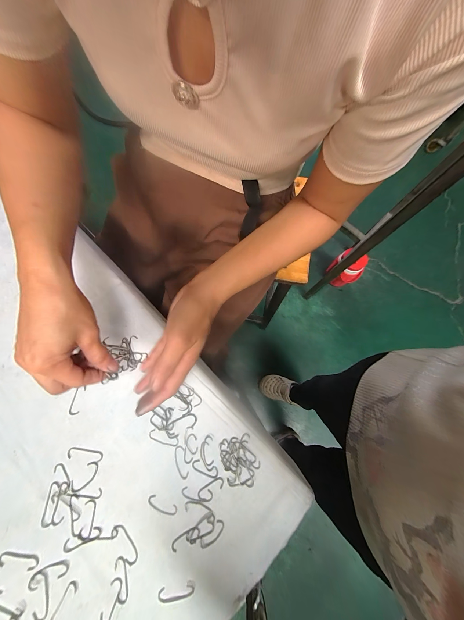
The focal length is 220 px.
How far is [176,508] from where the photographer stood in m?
0.256

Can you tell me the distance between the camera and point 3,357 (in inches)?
11.65

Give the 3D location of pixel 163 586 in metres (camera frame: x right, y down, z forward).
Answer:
(-0.074, 0.301, 0.237)

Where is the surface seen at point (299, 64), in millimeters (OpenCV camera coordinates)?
(42, -151, 134)

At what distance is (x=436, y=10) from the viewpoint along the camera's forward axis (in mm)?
103

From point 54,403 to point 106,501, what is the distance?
0.442 feet

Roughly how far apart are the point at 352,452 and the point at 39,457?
404 millimetres

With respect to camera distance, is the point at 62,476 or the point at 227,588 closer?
the point at 227,588

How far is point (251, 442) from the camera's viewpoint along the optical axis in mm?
273

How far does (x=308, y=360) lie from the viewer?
1046 millimetres

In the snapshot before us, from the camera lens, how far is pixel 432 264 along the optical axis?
1.258 m

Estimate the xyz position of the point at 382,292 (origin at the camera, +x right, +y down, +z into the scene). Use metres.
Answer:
(0.782, -0.089, 1.131)

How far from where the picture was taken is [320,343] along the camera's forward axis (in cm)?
107.8

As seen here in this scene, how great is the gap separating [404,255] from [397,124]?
1532 mm

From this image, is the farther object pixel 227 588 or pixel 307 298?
pixel 307 298

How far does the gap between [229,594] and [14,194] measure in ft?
1.531

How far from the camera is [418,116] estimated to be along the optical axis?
15.4 cm

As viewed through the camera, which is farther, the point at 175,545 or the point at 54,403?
the point at 54,403

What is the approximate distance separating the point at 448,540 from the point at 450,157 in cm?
57.8

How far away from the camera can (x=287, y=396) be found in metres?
0.946

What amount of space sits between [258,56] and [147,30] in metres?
0.075
